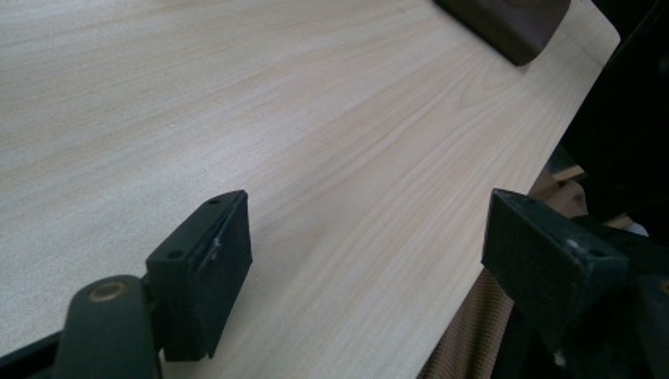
nearer the camera? the spot at (532, 98) or the spot at (209, 275)
[A] the spot at (209, 275) [B] the spot at (532, 98)
A
Would you say the spot at (414, 122) lies more than 30 centimeters from where the camera is?
[A] No [B] Yes
A
depth check: the spot at (573, 266) vs the spot at (269, 305), which is farther
[A] the spot at (269, 305) [B] the spot at (573, 266)
A
Quick check: how far is the spot at (269, 305) from the spot at (573, 266)?
[A] 31.5 centimeters [B] 9.7 centimeters [C] 14.4 centimeters [D] 21.3 centimeters
B
what is distance of the spot at (198, 264) to the camera
[A] 3.1 centimeters [B] 14.7 centimeters [C] 6.7 centimeters
C
